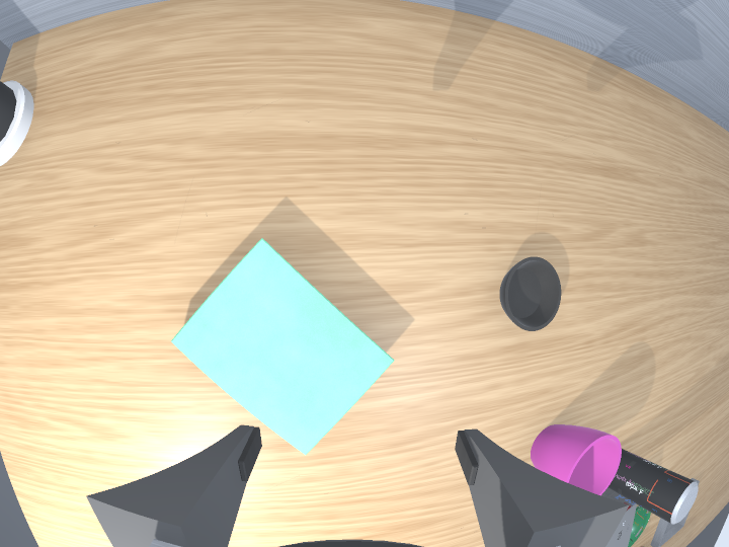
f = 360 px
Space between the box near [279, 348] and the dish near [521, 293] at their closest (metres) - 0.11 m
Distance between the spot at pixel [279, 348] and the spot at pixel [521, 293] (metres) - 0.22 m
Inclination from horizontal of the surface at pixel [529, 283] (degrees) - 0°
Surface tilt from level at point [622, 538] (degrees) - 0°
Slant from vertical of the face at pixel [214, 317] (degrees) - 90°
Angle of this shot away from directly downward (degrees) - 12°
